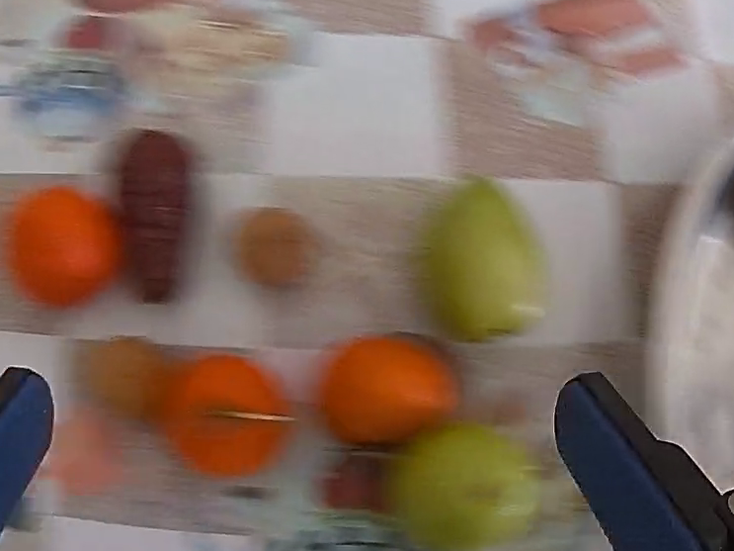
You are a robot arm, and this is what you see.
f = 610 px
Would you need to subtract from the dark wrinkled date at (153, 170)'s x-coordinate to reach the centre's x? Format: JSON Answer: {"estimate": "no"}
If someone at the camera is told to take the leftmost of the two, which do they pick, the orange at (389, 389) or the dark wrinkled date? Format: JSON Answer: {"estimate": "the dark wrinkled date"}
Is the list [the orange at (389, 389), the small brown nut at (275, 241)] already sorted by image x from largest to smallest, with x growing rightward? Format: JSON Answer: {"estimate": "yes"}
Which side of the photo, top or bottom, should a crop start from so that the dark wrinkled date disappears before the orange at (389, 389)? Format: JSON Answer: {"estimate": "top"}
